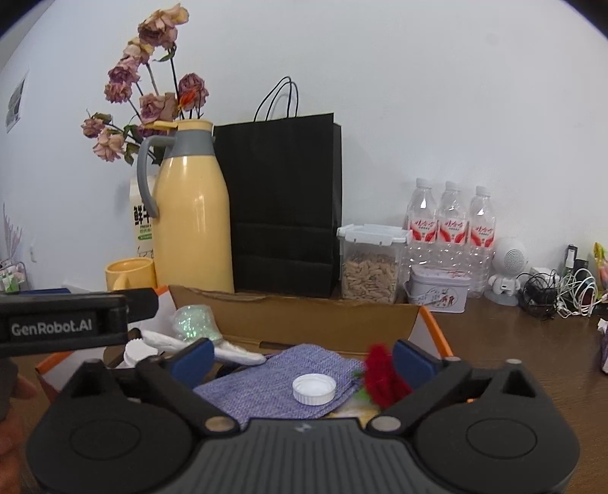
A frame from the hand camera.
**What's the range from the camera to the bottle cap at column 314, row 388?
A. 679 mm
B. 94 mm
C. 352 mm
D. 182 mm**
D.

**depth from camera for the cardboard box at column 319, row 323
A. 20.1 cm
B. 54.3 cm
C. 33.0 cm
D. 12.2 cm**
C.

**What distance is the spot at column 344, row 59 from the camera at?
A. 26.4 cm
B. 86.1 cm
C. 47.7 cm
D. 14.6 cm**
C.

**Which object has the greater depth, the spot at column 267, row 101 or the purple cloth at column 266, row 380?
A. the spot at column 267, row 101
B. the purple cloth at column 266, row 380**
A.

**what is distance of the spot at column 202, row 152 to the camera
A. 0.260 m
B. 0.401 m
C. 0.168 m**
B.

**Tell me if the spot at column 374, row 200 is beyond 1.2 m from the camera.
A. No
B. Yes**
A.

